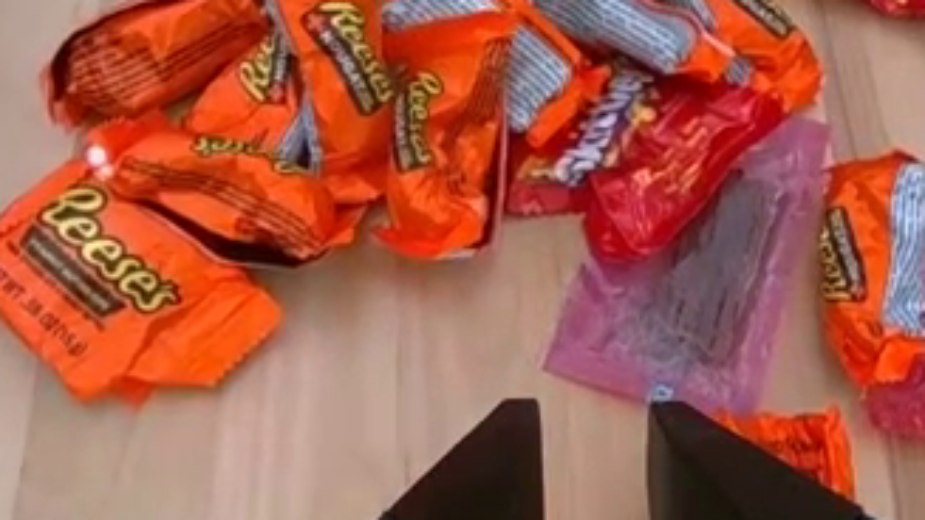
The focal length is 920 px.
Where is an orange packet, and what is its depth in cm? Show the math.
Position in the image: (872, 221)
Endpoints: (820, 267), (922, 271)
Apparent size = sqrt((922 - 820)^2 + (271 - 267)^2) = 102 px
True size: about 2.9 cm
Distance = focal length * true size / apparent size = 920 * 2.9 / 102 = 26.2 cm
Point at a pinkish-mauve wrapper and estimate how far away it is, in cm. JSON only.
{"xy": [615, 357], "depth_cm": 26.3}
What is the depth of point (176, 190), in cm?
23.9
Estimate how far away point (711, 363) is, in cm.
26.5
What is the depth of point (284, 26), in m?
0.248
